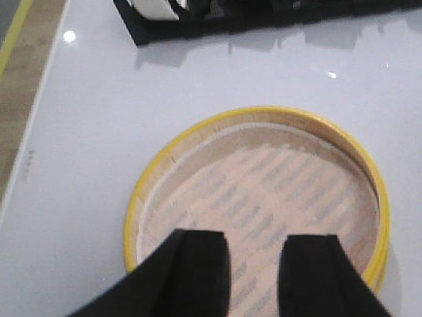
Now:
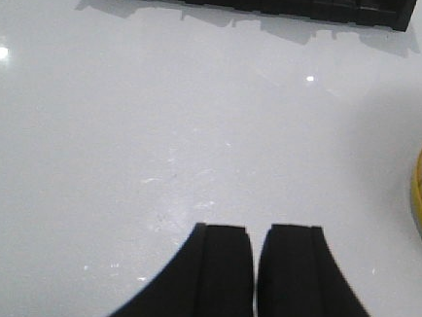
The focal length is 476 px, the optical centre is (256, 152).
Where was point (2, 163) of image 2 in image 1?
[117, 249]
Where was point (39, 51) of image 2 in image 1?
[116, 125]
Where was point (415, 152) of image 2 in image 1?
out of view
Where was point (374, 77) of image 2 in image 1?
out of view
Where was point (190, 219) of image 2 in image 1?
hidden
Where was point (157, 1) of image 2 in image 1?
[202, 38]
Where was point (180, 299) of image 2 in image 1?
on the gripper
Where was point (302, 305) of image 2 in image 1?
on the gripper
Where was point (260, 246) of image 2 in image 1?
hidden
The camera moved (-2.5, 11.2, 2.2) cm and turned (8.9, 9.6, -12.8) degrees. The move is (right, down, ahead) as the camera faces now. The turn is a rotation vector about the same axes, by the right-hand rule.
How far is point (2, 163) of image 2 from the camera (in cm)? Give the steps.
In image 1: (117, 249)
Lens distortion: small
With the camera's turn undone = (117, 249) rotated by (-8.9, -9.6, 12.8) degrees = (-12, 291)
Disparity in y = 291 - 163 = 128 px
Pixels from centre = 291 - 152 = 139 px
Depth = (focal length × move down - pixels from centre × move ahead) / disparity = (476 × 11.2 - 139 × 2.2) / 128 = (5331.2 - 305.8) / 128 = 5025.4 / 128 = 39.3 cm
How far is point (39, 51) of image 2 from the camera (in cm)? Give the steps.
In image 1: (116, 125)
Lens distortion: small
With the camera's turn undone = (116, 125) rotated by (-8.9, -9.6, 12.8) degrees = (27, 158)
Disparity in y = 158 - 51 = 107 px
Pixels from centre = 158 - 152 = 6 px
Depth = (focal length × move down - pixels from centre × move ahead) / disparity = (476 × 11.2 - 6 × 2.2) / 107 = (5331.2 - 13.2) / 107 = 5318 / 107 = 49.7 cm
